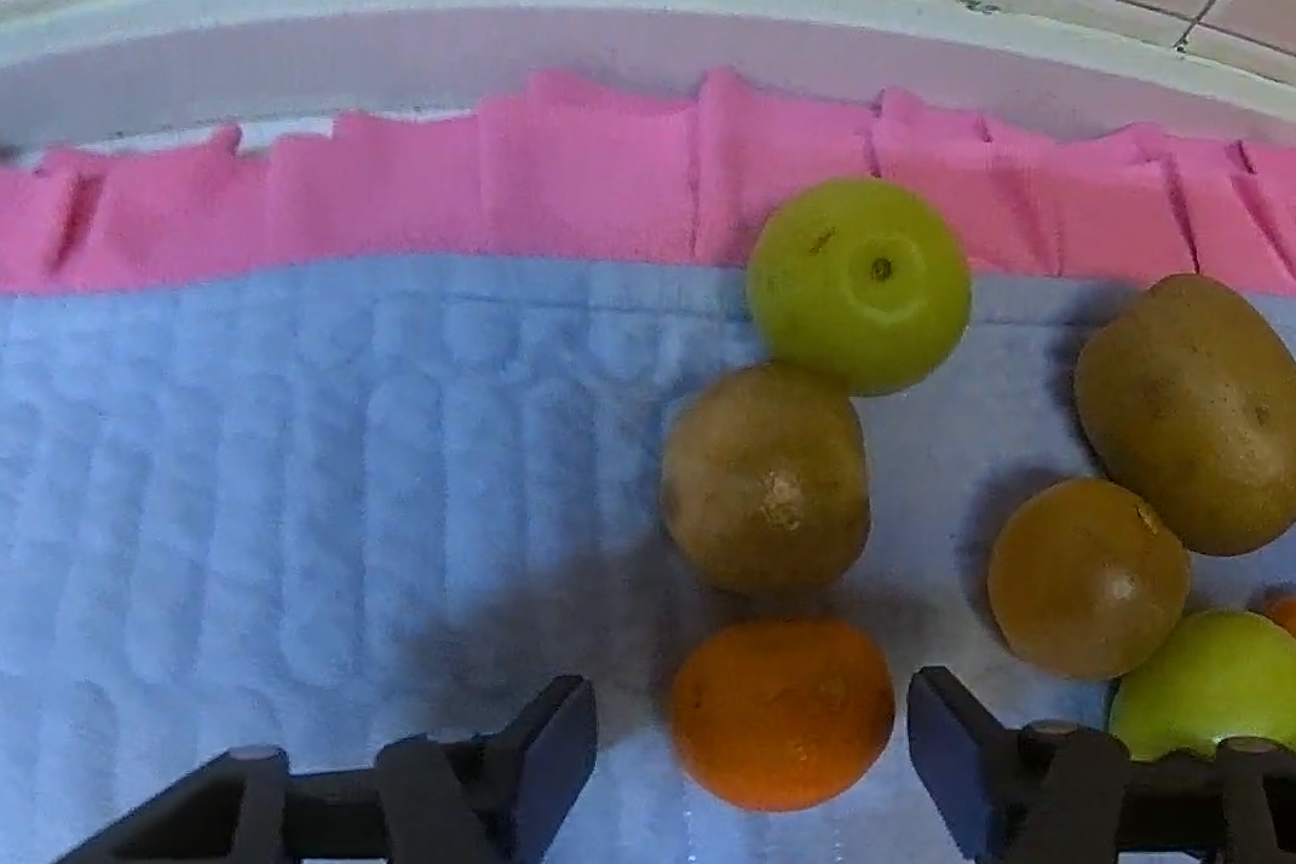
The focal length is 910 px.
Operator: If a robot that mixes up left and right were told to grab the one on the right in this view, which of the rounder brown fruit @ (1087,575) or the green apple would it grab?
Robot: the green apple
Operator: Which way does the green apple travel if it's shoved outward, away from the photo's middle, left or right?
Robot: right
